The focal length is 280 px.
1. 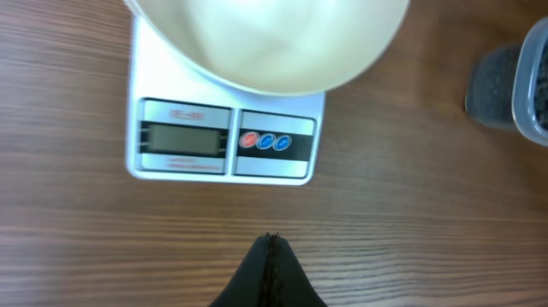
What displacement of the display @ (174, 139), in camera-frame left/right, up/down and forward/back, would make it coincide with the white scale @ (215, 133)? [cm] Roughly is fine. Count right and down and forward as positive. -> (+3, -1, +1)
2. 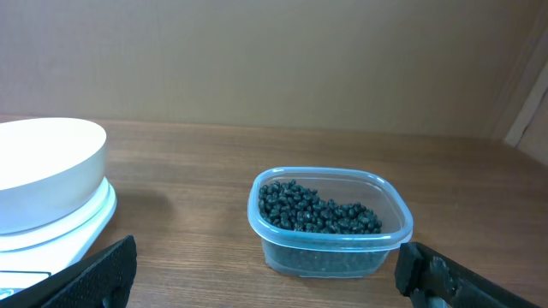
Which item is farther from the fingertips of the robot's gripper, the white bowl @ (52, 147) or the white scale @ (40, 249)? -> white bowl
